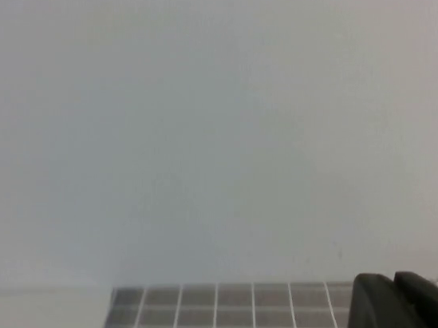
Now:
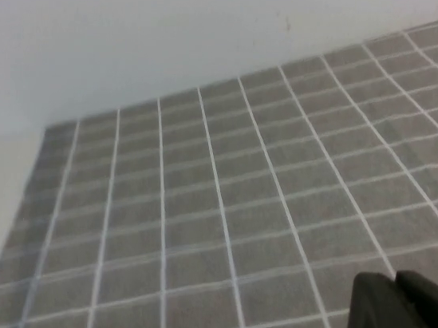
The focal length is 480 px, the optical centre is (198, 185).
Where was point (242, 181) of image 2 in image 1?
out of view
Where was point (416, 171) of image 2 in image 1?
out of view
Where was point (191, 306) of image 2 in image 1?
out of view
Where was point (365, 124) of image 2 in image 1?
out of view
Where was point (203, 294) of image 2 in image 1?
out of view
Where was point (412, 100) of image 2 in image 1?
out of view
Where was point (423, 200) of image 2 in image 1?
out of view
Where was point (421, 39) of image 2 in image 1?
out of view
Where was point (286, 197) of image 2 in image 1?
out of view
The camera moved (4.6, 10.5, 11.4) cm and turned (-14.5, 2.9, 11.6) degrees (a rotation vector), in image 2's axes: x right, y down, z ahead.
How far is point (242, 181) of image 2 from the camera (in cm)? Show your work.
Match in image 1: out of view, so can't triangulate
Estimated depth ≈ 41.9 cm
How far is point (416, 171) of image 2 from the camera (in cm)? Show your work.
Match in image 1: out of view, so can't triangulate
Estimated depth ≈ 38.7 cm
